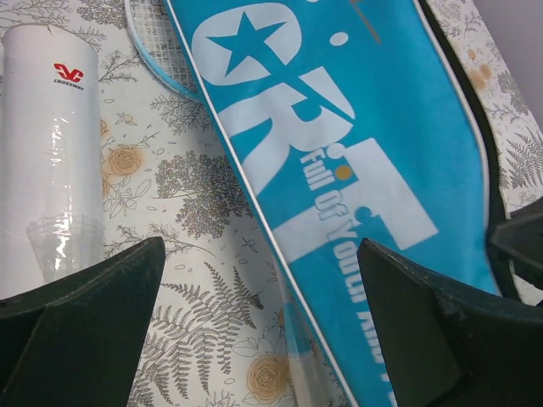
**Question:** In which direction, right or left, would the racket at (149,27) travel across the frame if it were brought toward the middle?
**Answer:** right

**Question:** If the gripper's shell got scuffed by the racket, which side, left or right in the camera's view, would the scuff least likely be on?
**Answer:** right

